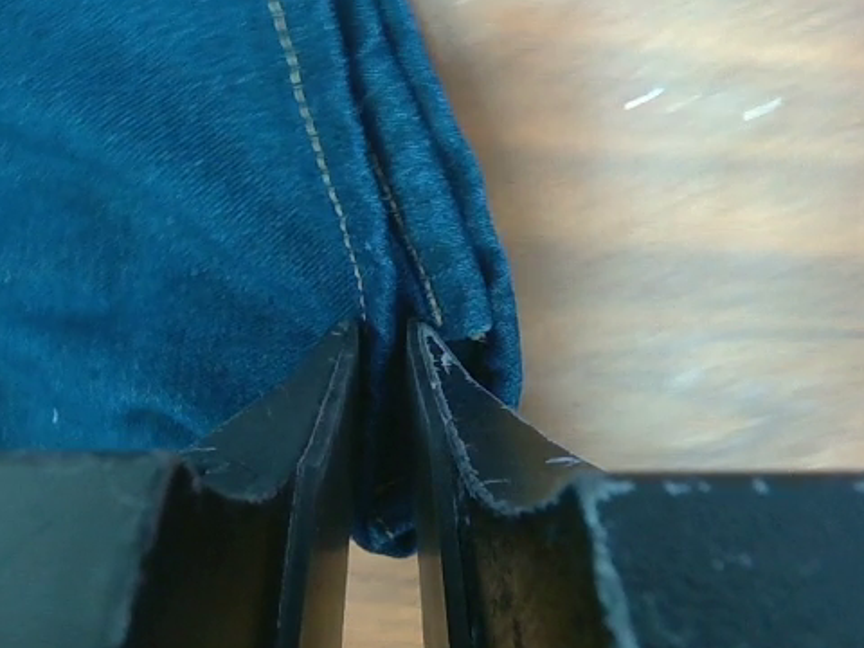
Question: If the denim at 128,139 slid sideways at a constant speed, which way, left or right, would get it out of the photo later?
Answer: right

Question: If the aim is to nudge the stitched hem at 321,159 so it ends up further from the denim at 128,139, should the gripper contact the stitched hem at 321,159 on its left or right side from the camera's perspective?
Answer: left

